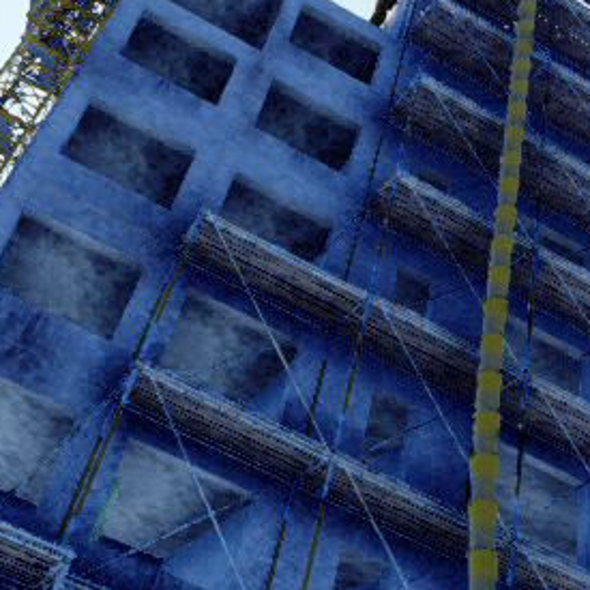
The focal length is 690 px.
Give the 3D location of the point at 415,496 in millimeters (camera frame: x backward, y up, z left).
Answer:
(-13338, -3891, -2219)

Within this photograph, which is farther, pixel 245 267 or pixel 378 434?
pixel 378 434

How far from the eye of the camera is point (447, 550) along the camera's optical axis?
14725mm

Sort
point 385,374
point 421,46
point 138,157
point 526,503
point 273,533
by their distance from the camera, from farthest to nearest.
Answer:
point 421,46, point 526,503, point 138,157, point 385,374, point 273,533

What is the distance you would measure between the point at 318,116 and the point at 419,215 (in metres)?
5.11

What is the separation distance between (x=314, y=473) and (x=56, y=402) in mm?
5252

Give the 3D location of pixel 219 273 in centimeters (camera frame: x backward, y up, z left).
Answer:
(-1581, 43, 177)

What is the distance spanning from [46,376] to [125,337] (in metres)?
1.96

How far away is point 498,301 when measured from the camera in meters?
16.1

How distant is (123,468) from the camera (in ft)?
50.0

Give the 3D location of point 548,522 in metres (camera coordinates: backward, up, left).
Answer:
(-20.84, -6.68, -7.12)

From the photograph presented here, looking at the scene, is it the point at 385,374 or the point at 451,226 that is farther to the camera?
the point at 451,226

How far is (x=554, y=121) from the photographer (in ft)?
84.6

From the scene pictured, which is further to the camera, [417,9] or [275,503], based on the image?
[417,9]

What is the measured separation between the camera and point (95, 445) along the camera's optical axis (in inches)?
479

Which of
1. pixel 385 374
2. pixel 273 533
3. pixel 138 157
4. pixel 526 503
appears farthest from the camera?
pixel 526 503

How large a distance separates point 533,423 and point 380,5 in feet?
55.0

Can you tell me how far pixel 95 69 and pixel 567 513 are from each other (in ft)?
57.0

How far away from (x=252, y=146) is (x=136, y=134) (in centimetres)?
305

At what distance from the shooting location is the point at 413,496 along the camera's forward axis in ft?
43.8

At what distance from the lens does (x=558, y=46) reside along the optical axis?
28.2 metres

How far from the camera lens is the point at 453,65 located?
2480 cm

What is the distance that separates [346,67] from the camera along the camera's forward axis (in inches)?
996
